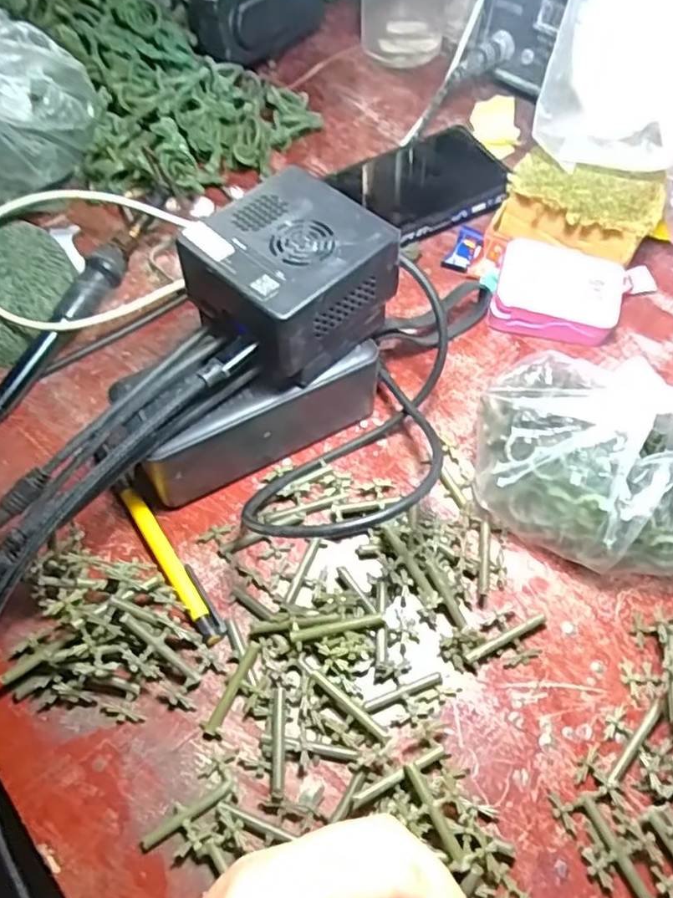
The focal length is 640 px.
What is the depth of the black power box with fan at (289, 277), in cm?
31.0
